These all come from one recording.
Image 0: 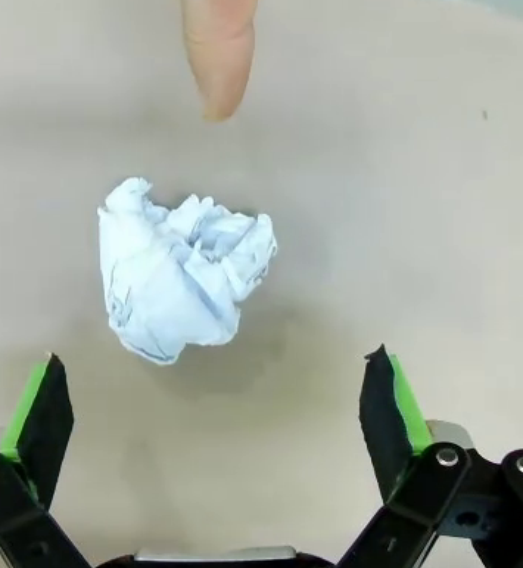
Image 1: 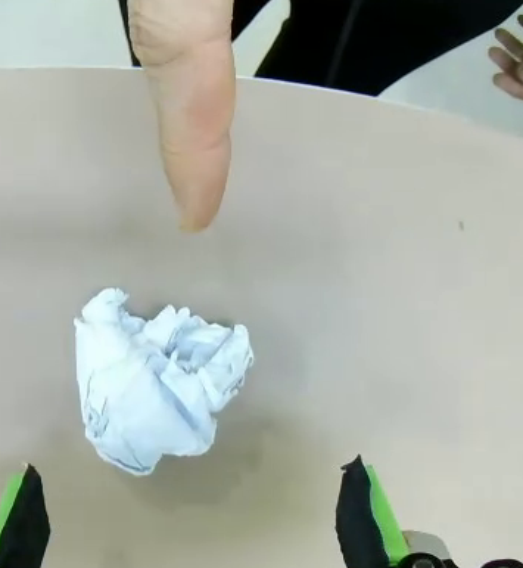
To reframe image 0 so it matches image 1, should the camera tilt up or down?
Up.
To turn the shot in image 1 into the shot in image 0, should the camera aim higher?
No.
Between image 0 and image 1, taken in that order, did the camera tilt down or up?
Up.
